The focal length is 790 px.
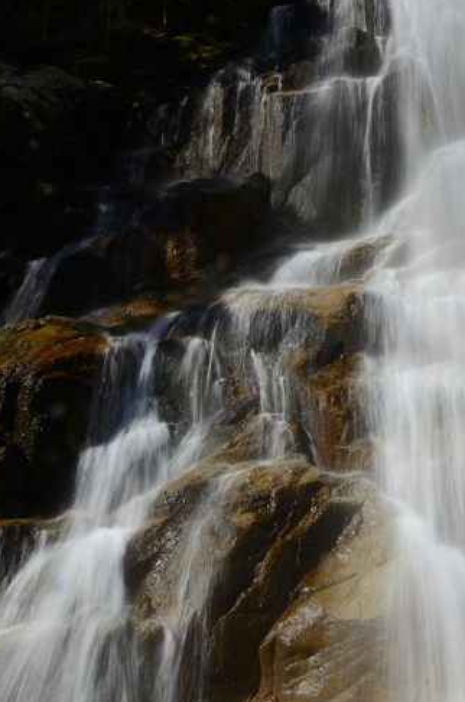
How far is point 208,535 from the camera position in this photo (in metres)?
7.27

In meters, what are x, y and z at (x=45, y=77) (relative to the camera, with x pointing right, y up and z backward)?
(-3.74, 5.57, -16.21)

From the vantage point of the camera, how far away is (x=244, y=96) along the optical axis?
1542 centimetres

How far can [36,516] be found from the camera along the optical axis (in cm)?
868

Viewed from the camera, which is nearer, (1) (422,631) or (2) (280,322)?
(1) (422,631)

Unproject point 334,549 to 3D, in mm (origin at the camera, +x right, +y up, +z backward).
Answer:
(925, -1761, -7113)

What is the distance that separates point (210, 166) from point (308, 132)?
2.14m

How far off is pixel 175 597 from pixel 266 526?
968 mm

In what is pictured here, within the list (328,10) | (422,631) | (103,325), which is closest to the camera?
(422,631)

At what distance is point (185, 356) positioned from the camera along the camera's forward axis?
9.54m

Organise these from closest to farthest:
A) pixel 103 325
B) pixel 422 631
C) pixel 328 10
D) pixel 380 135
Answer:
pixel 422 631 < pixel 103 325 < pixel 380 135 < pixel 328 10

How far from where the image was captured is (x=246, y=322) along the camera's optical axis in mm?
9532

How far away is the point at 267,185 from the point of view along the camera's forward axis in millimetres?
13633

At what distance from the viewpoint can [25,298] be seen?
12.1 metres

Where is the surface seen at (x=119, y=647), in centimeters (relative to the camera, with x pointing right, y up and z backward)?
(-90, -243, -686)

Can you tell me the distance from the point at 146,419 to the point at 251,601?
2.85 m

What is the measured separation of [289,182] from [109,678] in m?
9.42

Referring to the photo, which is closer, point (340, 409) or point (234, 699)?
point (234, 699)

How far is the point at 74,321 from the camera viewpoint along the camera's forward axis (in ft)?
34.2

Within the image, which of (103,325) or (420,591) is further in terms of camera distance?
(103,325)

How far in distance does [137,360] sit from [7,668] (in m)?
3.60

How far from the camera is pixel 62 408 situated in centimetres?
900

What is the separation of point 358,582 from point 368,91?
1032cm
